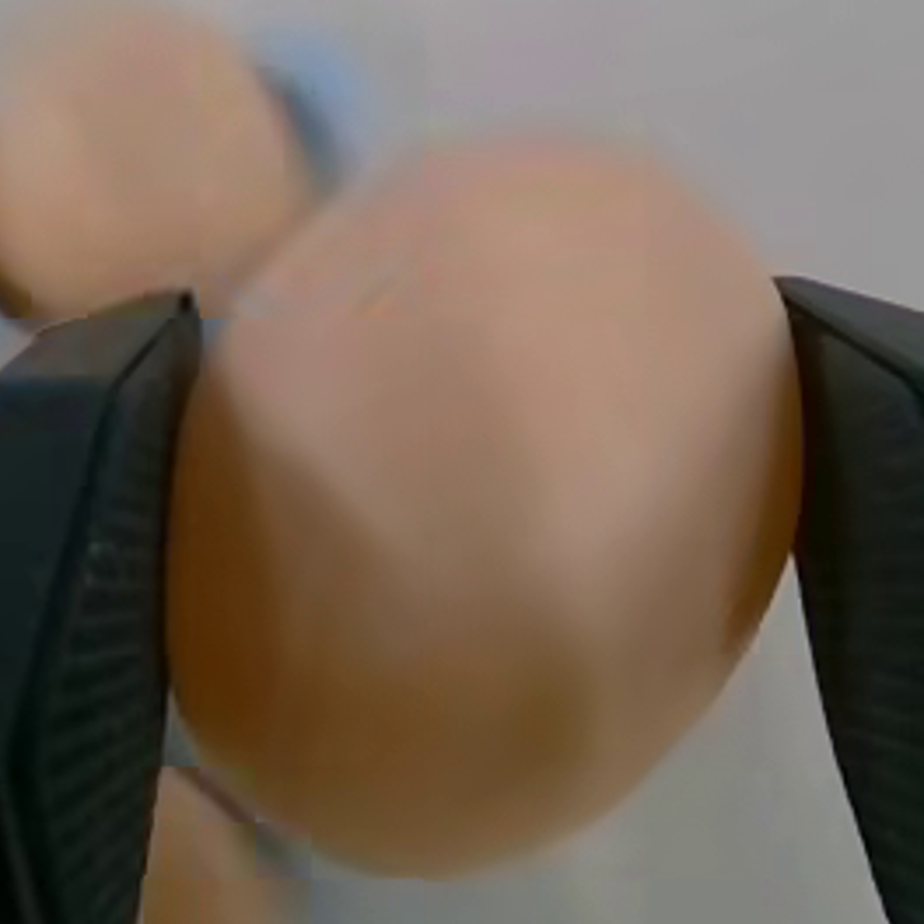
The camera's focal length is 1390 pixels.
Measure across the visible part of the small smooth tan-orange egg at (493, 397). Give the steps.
Actual span ≈ 4.9 cm
Edge pixels: (454, 871), (515, 142)
Span in the image = √((515 - 454)² + (871 - 142)²) = 732 px
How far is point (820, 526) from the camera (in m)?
0.090
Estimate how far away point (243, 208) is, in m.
0.151
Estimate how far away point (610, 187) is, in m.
0.097
